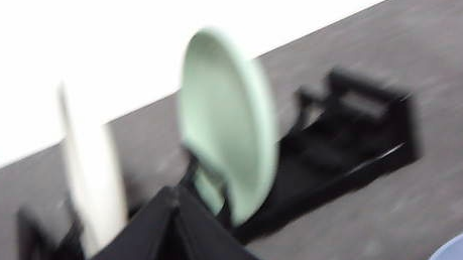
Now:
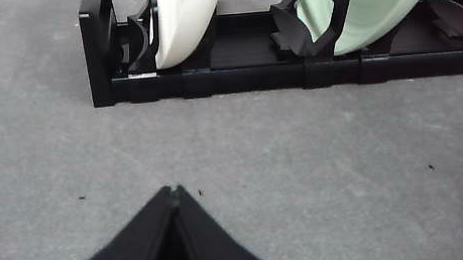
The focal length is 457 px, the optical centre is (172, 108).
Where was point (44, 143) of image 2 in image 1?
out of view
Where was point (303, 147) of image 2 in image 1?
out of view
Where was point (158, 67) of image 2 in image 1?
out of view
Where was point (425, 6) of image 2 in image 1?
[294, 139]
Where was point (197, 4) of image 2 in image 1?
hidden
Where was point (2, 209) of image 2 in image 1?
out of view
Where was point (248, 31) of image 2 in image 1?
hidden
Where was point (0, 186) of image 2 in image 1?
out of view
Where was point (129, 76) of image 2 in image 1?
out of view
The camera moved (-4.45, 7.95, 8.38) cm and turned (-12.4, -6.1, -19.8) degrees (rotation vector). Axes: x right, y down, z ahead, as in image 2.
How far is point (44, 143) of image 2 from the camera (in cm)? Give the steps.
In image 1: out of view, so can't triangulate
Depth ≈ 32.7 cm
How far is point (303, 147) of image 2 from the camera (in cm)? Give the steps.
In image 1: out of view, so can't triangulate
Depth ≈ 31.0 cm
